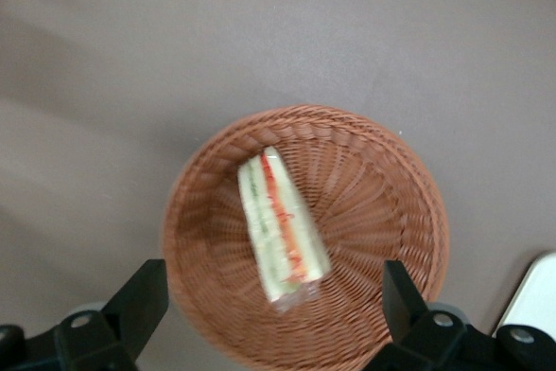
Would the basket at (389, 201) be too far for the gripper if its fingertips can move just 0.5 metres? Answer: nope
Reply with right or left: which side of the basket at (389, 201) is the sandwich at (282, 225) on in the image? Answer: left
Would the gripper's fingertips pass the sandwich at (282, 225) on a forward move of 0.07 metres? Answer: nope
